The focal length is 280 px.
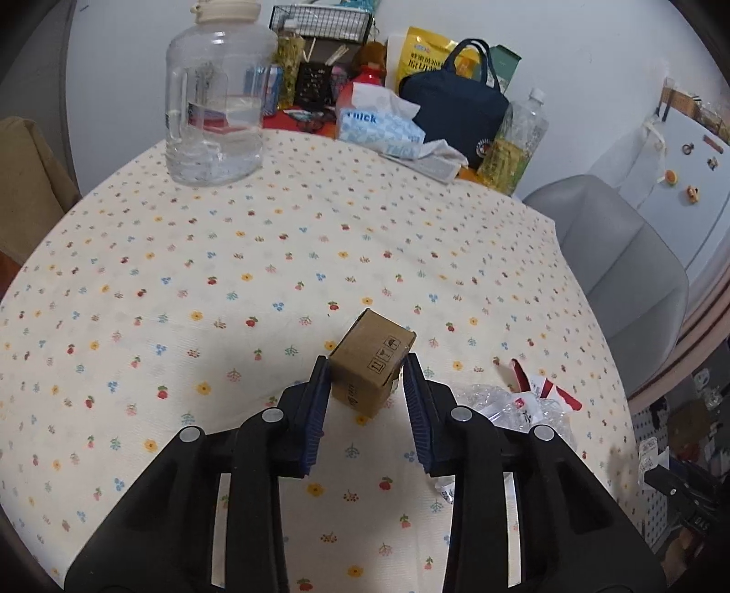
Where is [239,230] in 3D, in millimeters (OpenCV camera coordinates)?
(-106, -52, 218)

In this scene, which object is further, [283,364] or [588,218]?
[588,218]

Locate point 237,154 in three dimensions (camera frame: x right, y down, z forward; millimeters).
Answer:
(-137, -147, 252)

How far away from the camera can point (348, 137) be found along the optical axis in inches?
15.19

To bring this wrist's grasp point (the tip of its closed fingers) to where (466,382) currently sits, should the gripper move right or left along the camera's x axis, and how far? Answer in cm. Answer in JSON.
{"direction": "right", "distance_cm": 7.0}

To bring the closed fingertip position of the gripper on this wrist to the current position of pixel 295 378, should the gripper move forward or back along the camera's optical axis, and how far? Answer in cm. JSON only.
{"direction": "forward", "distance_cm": 1.9}

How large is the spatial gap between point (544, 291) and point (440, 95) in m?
0.410

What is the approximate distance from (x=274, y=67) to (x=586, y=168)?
112.2 centimetres

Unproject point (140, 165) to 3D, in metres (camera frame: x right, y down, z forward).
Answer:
(-0.297, -0.168, 0.254)

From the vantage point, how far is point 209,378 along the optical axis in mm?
134

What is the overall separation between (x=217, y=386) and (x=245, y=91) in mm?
269

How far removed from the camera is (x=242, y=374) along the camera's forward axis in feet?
0.465

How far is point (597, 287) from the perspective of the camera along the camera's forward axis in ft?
1.510

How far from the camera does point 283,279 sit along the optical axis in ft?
0.640

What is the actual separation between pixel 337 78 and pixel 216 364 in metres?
0.733

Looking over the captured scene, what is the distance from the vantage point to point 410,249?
0.260 m

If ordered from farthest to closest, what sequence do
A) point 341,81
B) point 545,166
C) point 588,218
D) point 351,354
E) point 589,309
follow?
point 545,166
point 341,81
point 588,218
point 589,309
point 351,354

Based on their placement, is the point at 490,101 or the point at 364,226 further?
the point at 490,101

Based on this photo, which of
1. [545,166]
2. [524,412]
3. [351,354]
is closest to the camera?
[351,354]

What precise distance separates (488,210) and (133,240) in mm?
450

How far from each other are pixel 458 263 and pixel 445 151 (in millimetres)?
340

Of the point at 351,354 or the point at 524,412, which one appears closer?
the point at 351,354

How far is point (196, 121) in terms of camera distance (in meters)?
0.205

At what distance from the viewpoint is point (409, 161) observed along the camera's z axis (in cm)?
44.0

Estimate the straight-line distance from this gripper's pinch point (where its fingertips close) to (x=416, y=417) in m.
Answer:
0.047

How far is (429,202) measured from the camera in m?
0.340

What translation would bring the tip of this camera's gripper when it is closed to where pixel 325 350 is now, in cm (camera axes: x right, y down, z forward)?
(-2.4, 0.0, 3.7)
